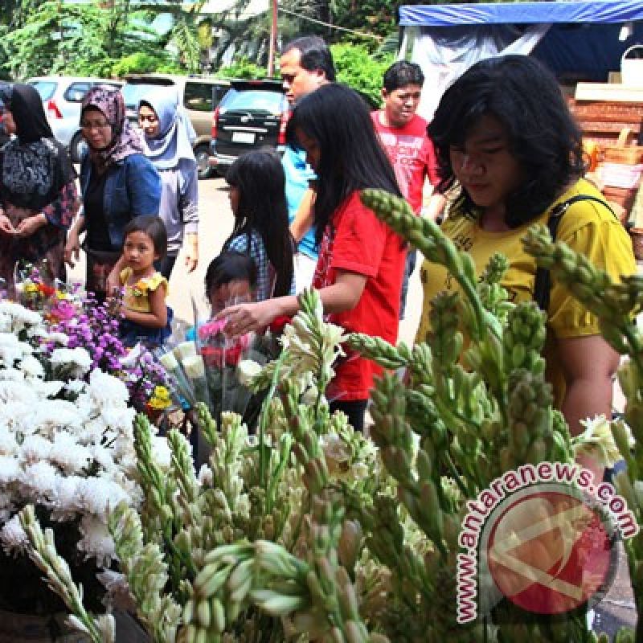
[request] How far into the scene is the woman in yellow shirt located at <517, 194>, counting from the camera?
Options: 5.15 m | 2.53 m | 0.61 m | 1.25 m
[reply] 2.53 m
[request] How far off is the girl in red shirt located at <342, 239> from whoever took this picture?
Options: 3.18 m | 1.84 m | 5.51 m
[reply] 3.18 m
[request] What's the distance to the spot at pixel <493, 217> from the camera position?
Options: 1.33 m | 2.64 m | 0.67 m
[reply] 2.64 m
